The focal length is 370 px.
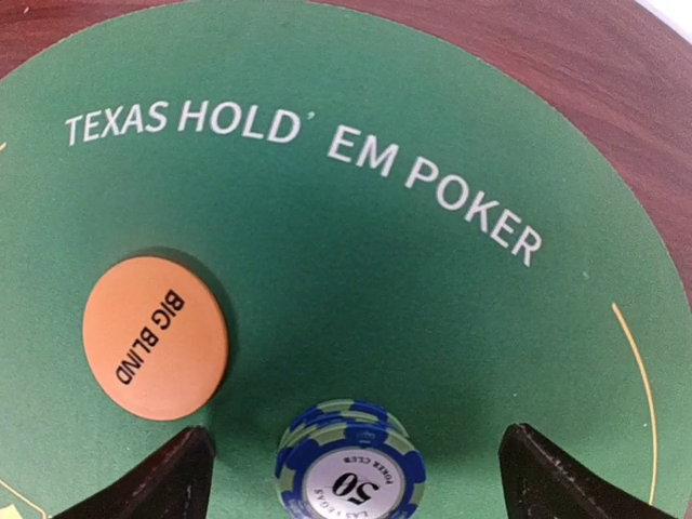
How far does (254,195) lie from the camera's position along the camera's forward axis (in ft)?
0.330

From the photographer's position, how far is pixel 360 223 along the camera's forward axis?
102 millimetres

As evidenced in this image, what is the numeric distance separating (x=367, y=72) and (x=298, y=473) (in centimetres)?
11.7

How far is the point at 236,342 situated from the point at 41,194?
0.295 ft

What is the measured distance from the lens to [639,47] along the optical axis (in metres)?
0.116

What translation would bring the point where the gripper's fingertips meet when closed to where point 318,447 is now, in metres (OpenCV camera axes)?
(-0.010, -0.006, -0.007)

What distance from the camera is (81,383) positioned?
0.095m

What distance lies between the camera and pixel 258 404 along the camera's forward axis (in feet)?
0.322

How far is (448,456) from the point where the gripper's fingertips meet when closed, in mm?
31

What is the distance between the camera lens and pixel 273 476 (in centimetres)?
9.7

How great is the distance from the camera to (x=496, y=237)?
10.4 cm

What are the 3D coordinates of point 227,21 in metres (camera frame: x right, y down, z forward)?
(-0.042, -0.081, 0.103)

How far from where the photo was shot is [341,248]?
10.1cm

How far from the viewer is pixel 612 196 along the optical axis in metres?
0.108

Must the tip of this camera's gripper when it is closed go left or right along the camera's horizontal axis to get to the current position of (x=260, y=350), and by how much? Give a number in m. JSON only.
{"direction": "left", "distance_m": 0.027}

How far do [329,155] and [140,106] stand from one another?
0.217 ft

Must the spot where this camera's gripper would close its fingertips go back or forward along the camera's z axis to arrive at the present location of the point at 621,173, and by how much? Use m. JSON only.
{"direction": "forward", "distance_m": 0.018}

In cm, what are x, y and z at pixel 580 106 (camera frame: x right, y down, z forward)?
(8.5, -5.6, 11.1)

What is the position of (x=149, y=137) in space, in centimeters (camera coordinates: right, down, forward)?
(-6.3, -3.8, 10.0)

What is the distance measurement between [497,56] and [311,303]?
105mm

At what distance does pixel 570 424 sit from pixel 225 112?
0.154m

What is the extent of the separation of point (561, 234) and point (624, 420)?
0.080m
